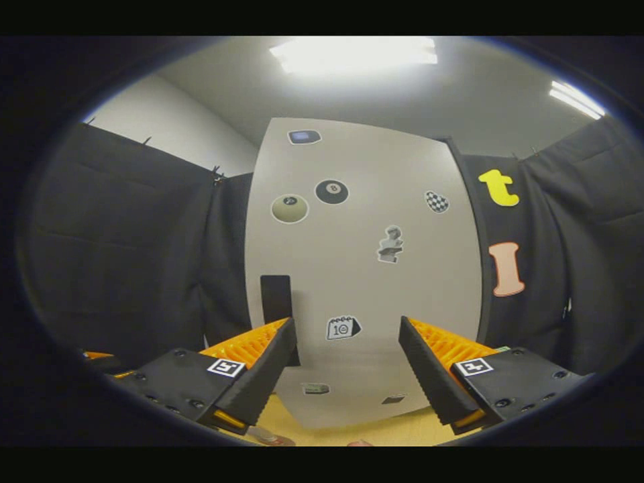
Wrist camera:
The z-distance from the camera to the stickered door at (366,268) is 10.6 inches.
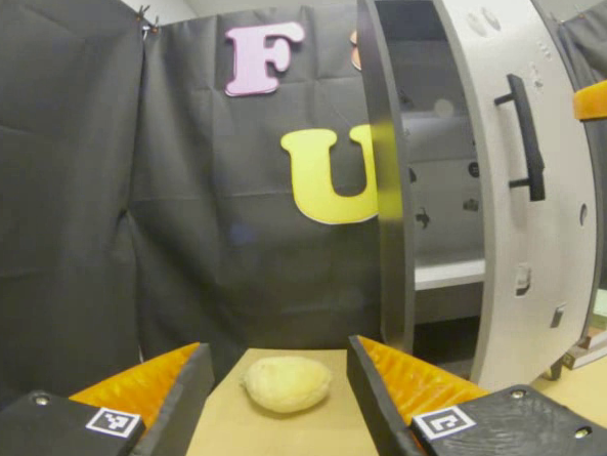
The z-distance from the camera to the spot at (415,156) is 30.9 inches.
